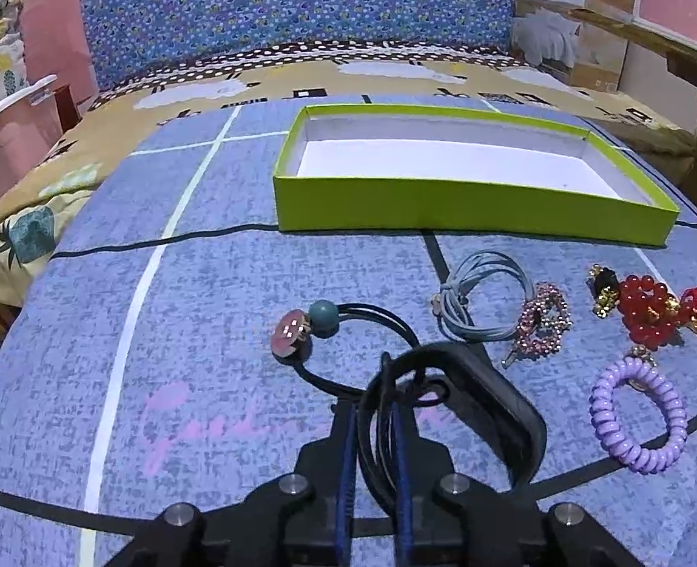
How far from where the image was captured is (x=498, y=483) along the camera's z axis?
4.06 inches

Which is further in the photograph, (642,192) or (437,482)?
(642,192)

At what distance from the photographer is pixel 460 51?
121.6 centimetres

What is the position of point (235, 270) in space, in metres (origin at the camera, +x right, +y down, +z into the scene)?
(-0.058, -0.007, 0.187)

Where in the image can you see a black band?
[475, 401]

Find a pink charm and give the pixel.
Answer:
[291, 336]

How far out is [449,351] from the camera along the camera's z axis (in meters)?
0.12

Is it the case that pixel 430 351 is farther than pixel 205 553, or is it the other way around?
pixel 430 351

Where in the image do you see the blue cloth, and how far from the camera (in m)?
(208, 322), 0.161 m

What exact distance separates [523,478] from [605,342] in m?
0.09

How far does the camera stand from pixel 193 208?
0.24m

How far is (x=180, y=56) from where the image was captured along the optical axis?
3.618 feet

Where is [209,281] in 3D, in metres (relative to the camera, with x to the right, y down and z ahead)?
(-0.071, -0.002, 0.182)

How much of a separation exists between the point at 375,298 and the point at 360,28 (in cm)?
140.5

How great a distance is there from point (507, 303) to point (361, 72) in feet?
2.97

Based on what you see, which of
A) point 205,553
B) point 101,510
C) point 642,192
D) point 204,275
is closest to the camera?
point 205,553

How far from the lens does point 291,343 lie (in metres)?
0.14

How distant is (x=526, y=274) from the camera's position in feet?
0.58

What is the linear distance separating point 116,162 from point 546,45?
1.42 metres

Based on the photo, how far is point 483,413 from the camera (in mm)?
124

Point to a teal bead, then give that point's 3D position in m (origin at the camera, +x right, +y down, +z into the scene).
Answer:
(323, 317), at (-0.010, 0.014, 0.152)
